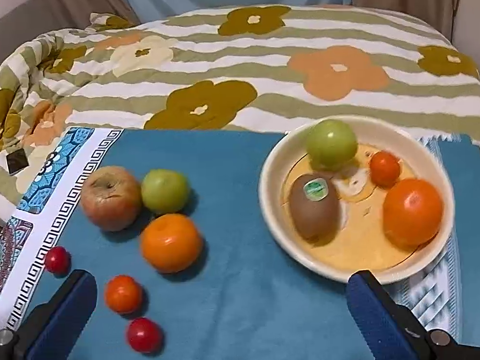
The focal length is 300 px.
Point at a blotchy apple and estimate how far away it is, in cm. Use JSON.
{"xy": [111, 198], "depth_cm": 28.9}
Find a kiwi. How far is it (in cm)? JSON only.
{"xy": [315, 205], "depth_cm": 25.0}
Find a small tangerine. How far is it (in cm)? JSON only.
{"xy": [385, 169], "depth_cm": 26.8}
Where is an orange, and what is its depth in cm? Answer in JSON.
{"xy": [413, 213], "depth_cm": 21.3}
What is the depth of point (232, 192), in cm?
33.1
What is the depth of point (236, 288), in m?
0.263
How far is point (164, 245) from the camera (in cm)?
25.8
